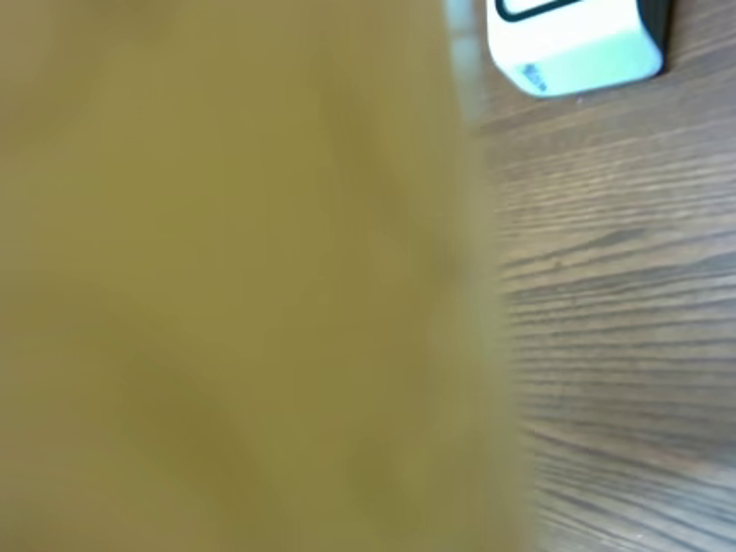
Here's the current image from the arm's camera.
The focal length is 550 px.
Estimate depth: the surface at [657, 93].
0.34 meters

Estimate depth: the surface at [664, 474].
0.30 meters

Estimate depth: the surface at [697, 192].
0.31 meters

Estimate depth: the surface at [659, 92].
0.34 meters

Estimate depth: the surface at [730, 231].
0.30 meters

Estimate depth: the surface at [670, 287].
0.31 meters

